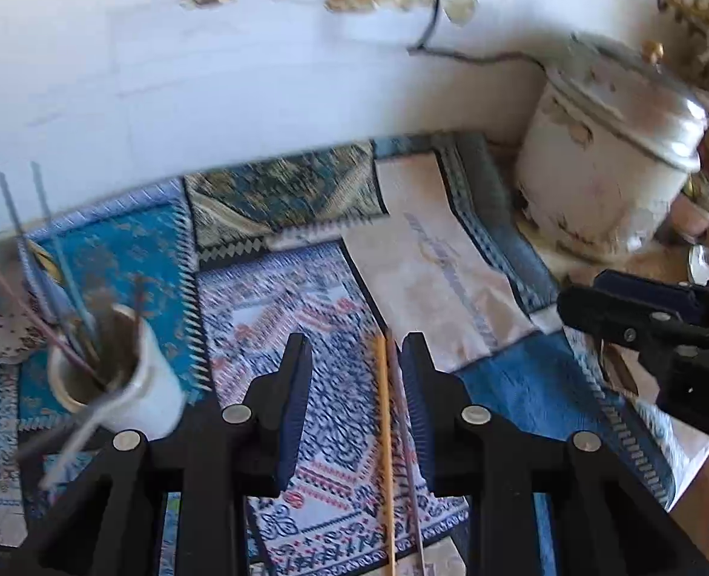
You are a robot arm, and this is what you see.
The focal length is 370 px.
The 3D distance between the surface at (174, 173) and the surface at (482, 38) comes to 419 millimeters.
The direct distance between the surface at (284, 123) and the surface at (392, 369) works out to 293 millimeters.
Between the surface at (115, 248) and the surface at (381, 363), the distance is 337 millimeters.
